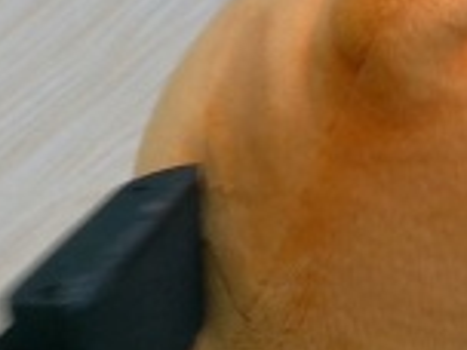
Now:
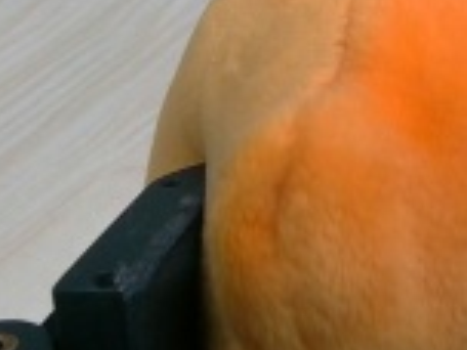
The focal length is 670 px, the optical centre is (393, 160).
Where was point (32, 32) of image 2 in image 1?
[0, 61]
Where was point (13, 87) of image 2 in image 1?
out of view
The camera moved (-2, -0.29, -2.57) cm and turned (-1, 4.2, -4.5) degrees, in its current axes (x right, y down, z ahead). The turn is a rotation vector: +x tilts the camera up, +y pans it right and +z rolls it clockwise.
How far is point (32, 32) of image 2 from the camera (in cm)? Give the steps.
Match in image 1: (0, 61)
Lens distortion: small
With the camera's turn undone = (0, 61) rotated by (1, -4.2, 4.5) degrees = (-60, 10)
Disparity in x = -60 - 32 = -92 px
Pixels from centre = -60 - 393 = -453 px
Depth = (focal length * move right - pixels from centre * move ahead) / disparity = (670 * (-2) - (-453) * (-2.57)) / (-92) = (-1340 - 1164.21) / (-92) = -2504.21 / (-92) = 27.2 cm
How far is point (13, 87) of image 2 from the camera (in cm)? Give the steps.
Match in image 1: out of view, so can't triangulate
Estimated depth: about 24.9 cm
